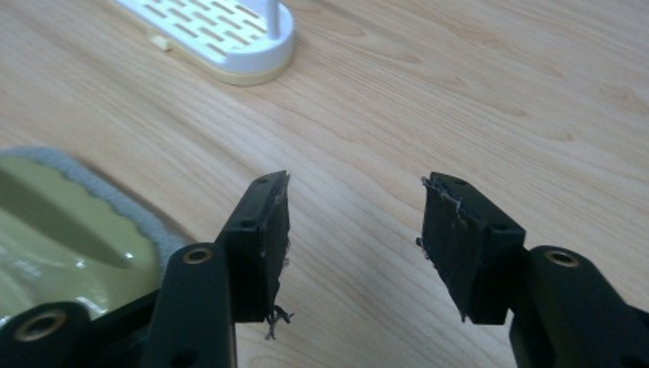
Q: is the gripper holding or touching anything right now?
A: No, the jaws are open with nothing between them.
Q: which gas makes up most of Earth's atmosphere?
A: Nitrogen
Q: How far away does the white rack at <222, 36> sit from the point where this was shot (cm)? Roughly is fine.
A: 23
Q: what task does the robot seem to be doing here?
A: Unclear, maybe tabletop pick and place
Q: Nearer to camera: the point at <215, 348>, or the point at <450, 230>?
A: point at <215, 348>
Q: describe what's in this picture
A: Two open black gripper fingers with frayed inner edges over a light wood-grain table, with a glossy green item with a fuzzy grey edge at left and part of a white slotted rack at the top left.
